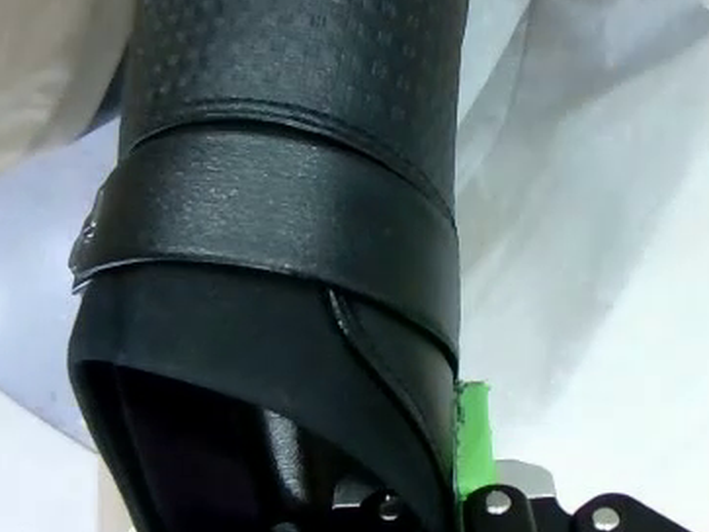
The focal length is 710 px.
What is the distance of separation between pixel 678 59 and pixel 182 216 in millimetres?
195

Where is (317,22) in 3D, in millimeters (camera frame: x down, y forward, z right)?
(-38, 107, -6)

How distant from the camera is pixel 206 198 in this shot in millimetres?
99

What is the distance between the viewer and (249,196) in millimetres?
99

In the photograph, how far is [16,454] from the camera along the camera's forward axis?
2245mm

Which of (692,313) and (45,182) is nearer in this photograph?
(692,313)

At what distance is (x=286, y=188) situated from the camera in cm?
10.0

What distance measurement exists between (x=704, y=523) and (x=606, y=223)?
26.3cm

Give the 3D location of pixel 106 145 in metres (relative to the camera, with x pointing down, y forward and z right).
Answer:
(-0.273, 1.608, -0.596)

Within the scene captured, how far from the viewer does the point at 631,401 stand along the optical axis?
0.928 ft

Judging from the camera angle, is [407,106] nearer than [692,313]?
Yes

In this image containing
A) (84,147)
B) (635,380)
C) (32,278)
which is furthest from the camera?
(32,278)

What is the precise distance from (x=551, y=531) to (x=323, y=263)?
0.05m

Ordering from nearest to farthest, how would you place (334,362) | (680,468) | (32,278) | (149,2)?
(334,362), (149,2), (680,468), (32,278)

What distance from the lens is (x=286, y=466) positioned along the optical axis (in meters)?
0.13

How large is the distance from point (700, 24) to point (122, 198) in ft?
0.67

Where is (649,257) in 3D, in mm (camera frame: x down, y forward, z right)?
(-2, 239, 105)

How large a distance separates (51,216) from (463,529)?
1849 mm

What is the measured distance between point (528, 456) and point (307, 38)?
0.742 ft

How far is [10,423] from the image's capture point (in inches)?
85.85

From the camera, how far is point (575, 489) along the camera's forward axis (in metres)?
0.31

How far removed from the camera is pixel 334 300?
0.10m

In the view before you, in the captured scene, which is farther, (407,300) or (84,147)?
(84,147)
